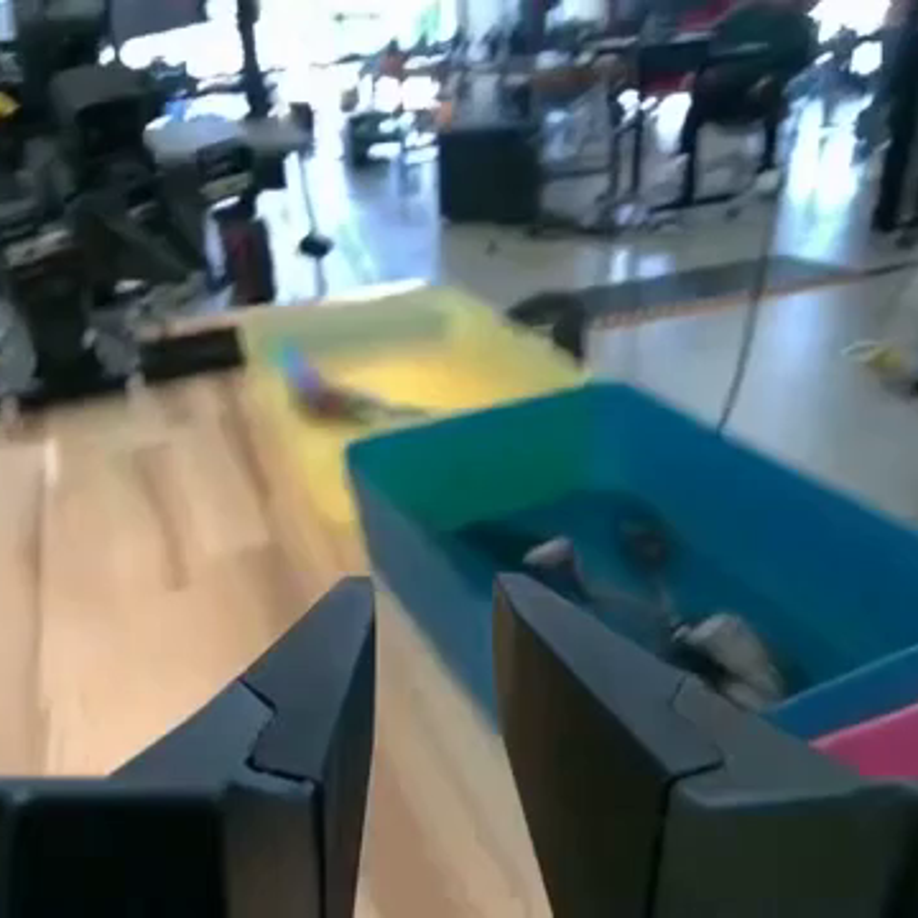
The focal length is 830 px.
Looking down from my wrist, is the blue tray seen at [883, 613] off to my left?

no

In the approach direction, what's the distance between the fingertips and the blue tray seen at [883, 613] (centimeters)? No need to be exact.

22 cm

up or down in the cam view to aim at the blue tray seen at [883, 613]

down

